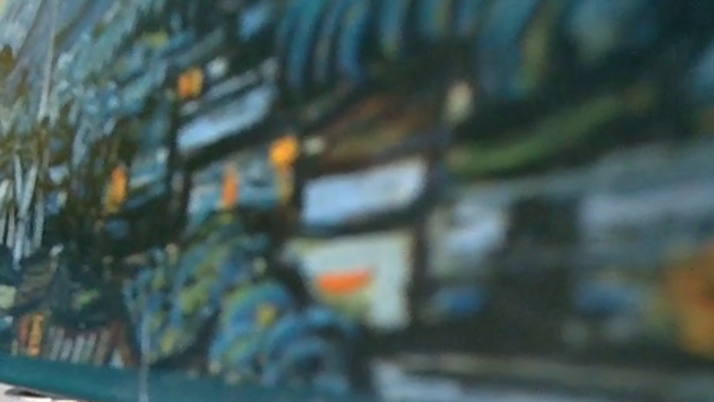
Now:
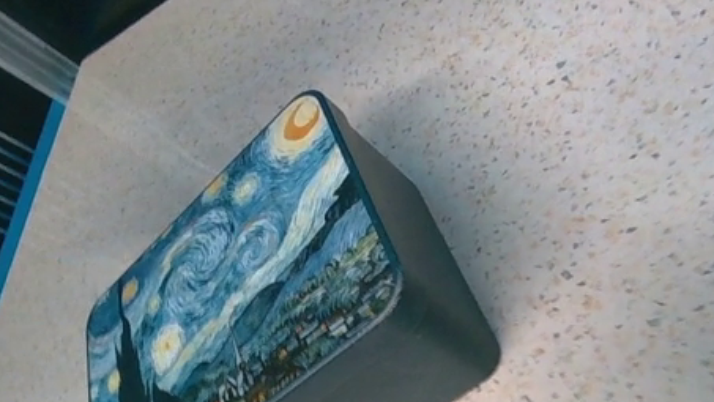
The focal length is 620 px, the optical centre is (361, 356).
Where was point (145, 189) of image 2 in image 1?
out of view
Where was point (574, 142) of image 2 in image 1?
out of view
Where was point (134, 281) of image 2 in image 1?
out of view
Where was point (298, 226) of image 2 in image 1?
out of view
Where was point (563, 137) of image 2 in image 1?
out of view
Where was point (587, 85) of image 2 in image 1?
out of view
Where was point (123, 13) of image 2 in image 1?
out of view
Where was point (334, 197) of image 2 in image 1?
out of view
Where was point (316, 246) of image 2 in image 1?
out of view
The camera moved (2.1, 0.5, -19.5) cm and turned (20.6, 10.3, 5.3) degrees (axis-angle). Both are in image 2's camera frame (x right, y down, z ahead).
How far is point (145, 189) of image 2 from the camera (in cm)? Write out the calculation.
Same point in image 1: out of view, so can't triangulate
Estimated depth: about 50.6 cm
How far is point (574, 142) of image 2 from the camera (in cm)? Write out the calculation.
Same point in image 1: out of view, so can't triangulate
Estimated depth: about 25.9 cm
